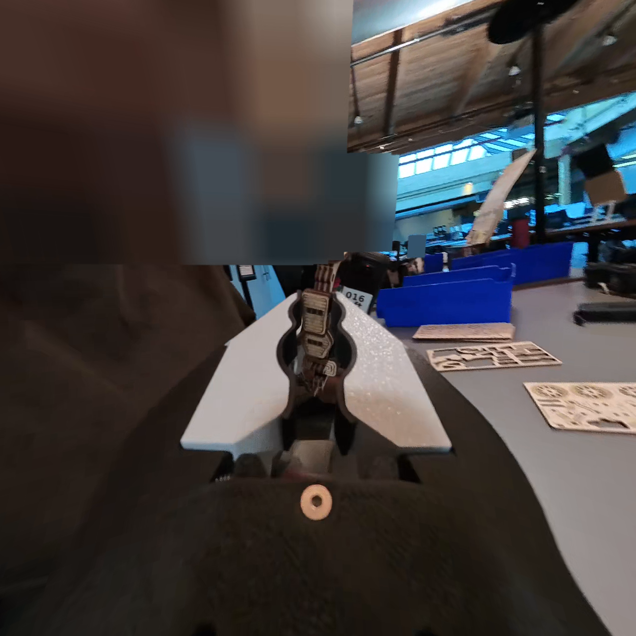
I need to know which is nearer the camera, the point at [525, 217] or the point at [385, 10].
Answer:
the point at [525, 217]
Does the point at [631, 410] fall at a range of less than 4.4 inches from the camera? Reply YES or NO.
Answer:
NO
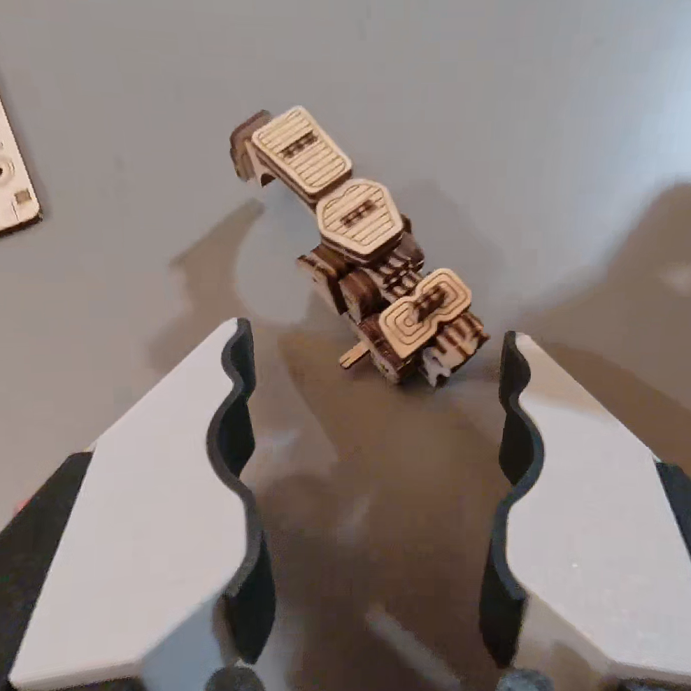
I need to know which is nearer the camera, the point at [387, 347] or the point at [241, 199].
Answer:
the point at [387, 347]
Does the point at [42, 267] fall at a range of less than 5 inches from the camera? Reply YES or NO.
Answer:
NO
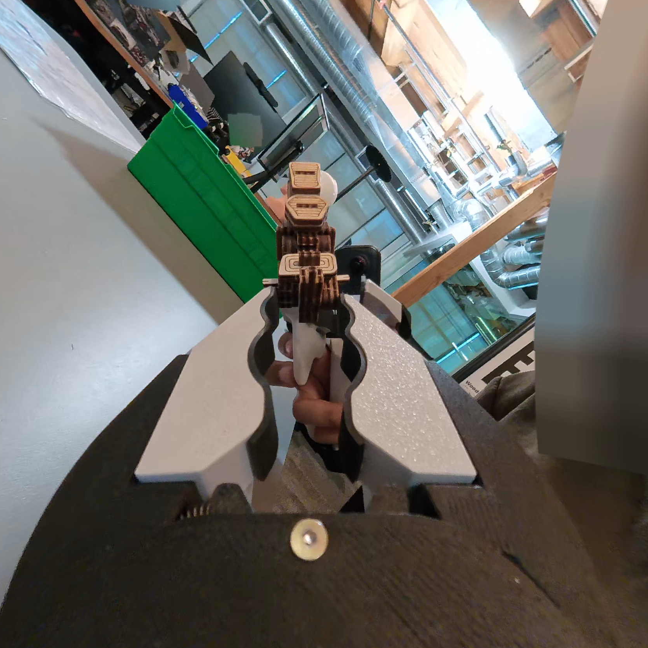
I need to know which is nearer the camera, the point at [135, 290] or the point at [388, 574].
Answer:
the point at [388, 574]
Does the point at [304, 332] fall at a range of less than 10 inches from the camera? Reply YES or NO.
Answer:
YES
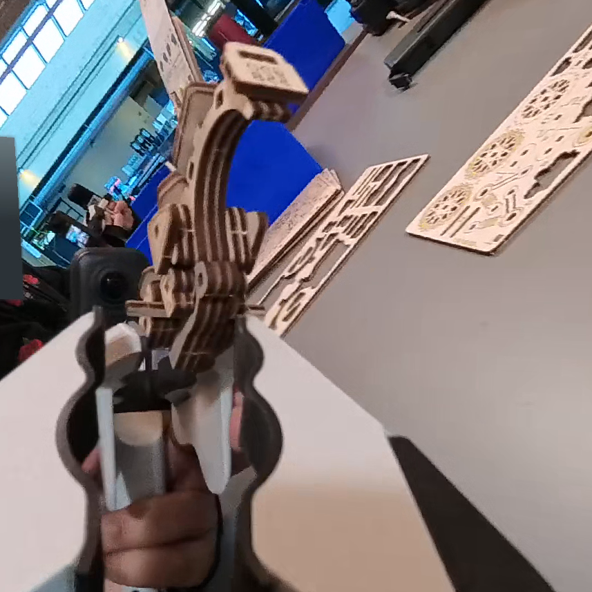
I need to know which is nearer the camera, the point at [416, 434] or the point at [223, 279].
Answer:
the point at [223, 279]
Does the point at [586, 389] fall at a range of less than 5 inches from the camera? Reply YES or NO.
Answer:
NO
